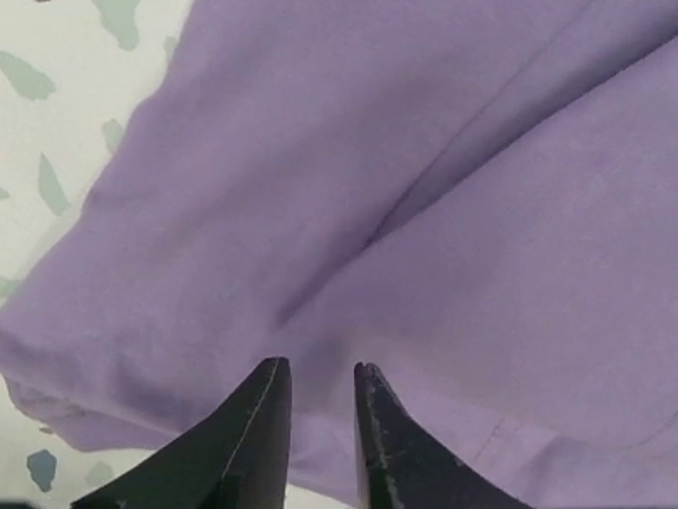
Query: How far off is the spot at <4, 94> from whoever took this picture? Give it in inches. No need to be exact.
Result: 7 in
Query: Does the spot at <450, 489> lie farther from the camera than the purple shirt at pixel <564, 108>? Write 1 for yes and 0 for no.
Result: 0
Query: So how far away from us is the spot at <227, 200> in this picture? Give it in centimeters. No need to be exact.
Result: 19 cm
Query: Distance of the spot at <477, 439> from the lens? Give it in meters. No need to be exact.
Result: 0.22 m
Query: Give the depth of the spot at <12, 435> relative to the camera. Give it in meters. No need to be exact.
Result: 0.24 m
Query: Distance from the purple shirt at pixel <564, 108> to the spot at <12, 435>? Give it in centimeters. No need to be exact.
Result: 22 cm
